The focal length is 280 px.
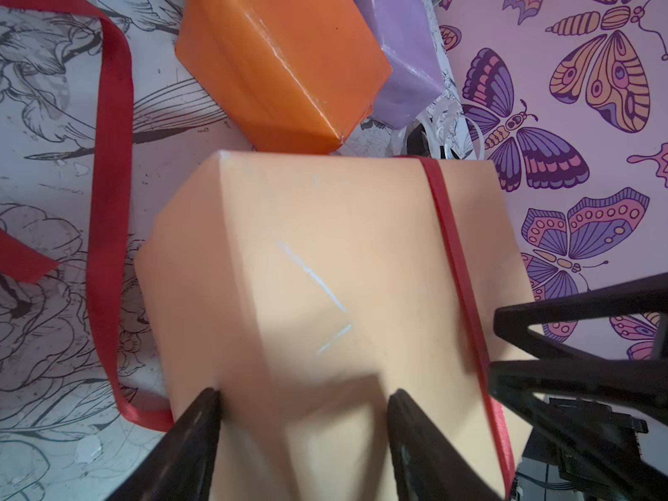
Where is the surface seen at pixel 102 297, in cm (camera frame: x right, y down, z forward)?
(-13.2, 2.5, 14.8)

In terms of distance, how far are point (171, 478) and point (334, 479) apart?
4.1cm

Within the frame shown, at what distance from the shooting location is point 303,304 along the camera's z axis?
81 mm

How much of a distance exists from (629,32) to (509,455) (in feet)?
2.27

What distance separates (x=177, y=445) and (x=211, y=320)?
3.1cm

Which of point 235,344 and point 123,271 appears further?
point 123,271

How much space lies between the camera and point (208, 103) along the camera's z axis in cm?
21.7

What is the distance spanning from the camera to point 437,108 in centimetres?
55.0

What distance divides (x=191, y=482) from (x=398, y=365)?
7.1 centimetres

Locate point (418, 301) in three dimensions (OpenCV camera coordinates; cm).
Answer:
(3.4, 1.9, 11.9)

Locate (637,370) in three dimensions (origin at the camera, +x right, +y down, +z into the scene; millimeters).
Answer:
(101, 38, 106)

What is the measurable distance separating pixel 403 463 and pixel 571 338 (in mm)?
729

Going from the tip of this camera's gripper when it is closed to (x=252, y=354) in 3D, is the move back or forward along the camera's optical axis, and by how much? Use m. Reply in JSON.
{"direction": "back", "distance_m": 0.024}

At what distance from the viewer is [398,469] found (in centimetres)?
8.8

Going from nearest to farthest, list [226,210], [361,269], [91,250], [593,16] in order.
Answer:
[226,210]
[361,269]
[91,250]
[593,16]

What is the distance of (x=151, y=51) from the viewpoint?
19.2cm

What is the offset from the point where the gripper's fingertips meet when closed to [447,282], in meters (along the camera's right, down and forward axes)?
(0.062, -0.035, 0.042)

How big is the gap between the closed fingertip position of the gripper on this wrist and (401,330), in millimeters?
42

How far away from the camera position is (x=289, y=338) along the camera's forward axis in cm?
7.6

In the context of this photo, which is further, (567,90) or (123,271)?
(567,90)

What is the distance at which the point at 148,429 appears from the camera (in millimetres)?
153

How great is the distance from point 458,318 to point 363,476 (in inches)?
3.22

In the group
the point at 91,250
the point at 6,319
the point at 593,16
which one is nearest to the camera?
the point at 6,319

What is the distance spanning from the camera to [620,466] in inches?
4.42

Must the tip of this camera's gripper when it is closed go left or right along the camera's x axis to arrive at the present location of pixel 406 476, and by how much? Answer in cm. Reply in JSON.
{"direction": "right", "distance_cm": 3.0}

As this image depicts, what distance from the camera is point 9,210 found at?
127mm

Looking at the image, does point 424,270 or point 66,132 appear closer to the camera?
point 424,270
